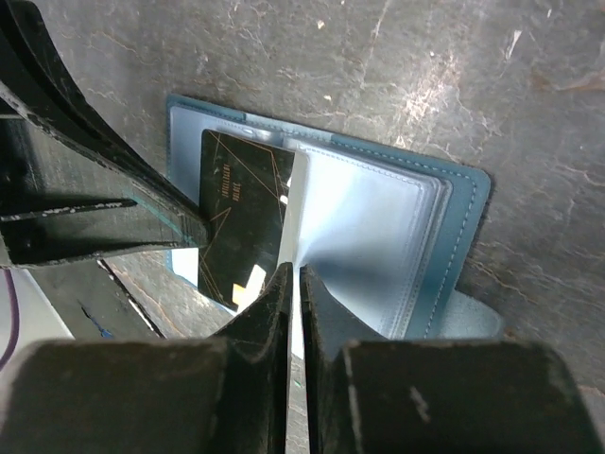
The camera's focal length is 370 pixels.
How far is point [198, 212] from me, looking through this camera? Answer in centimetres. Leave out the unit.
=> 17.5
What's the z-distance of point [146, 133] from the camera? Answer in centimetres. Leave out the unit.
=> 21.5
From this vantage point, how far off is point [149, 328]? Answer in centimetres. Leave out the unit.
=> 26.7
What's the camera's distance to point [203, 93]? Answer in centimetres. Leave out the unit.
=> 17.9
Need to know the nearer one: point [363, 63] or point [260, 271].
=> point [363, 63]
